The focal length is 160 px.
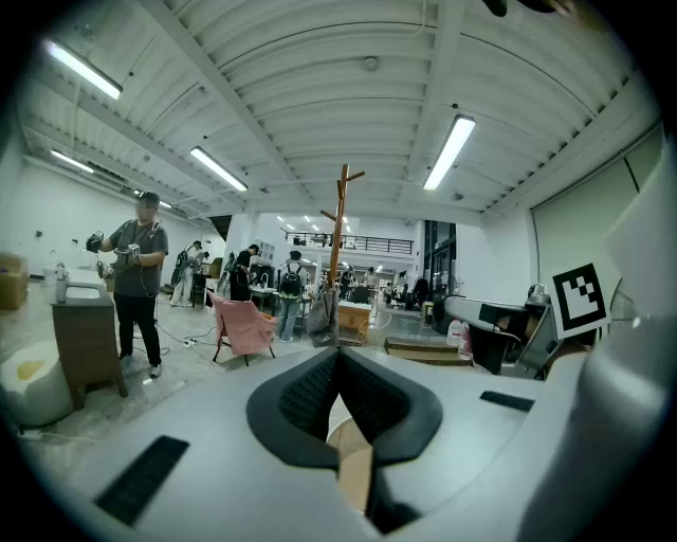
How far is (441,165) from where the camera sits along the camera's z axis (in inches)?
72.10

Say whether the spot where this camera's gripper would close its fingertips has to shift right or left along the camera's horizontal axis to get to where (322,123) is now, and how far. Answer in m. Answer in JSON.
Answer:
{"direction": "left", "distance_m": 0.244}

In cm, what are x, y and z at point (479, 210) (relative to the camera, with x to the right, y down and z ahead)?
(377.2, -161.2, 331.0)

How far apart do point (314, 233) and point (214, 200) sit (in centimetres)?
367.5

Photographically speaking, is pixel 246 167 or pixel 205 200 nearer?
pixel 246 167

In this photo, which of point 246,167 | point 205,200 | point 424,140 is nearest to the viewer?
point 424,140

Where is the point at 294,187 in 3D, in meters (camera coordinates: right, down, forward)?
(-1.025, -1.914, 3.400)

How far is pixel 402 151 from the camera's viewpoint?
2.17 metres

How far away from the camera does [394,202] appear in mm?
3880

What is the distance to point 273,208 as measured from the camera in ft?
14.63

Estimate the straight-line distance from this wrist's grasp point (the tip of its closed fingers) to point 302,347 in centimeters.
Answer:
306.2

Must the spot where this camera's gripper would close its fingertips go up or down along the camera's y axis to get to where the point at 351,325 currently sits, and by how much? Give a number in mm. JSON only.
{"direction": "down", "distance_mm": 1082}

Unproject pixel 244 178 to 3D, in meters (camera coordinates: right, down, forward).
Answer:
(-2.276, -2.232, 3.238)

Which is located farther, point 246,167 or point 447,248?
point 447,248

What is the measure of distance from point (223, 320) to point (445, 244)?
6.13 meters

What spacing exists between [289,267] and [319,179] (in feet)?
6.22

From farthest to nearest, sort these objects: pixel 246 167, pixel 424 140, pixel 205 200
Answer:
1. pixel 205 200
2. pixel 246 167
3. pixel 424 140

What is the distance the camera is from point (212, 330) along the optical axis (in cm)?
270.8

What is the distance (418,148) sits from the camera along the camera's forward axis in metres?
1.96

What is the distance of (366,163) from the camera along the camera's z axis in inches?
102.17

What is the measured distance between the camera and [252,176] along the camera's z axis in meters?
3.17

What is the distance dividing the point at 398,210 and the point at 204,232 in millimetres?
6852

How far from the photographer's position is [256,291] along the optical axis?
369.3 centimetres

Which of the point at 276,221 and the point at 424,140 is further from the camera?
the point at 276,221

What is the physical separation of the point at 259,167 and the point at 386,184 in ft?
9.08

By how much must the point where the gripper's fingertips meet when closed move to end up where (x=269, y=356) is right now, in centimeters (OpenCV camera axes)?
(-112.4, 133.0, 215.8)

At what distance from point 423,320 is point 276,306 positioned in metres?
4.60
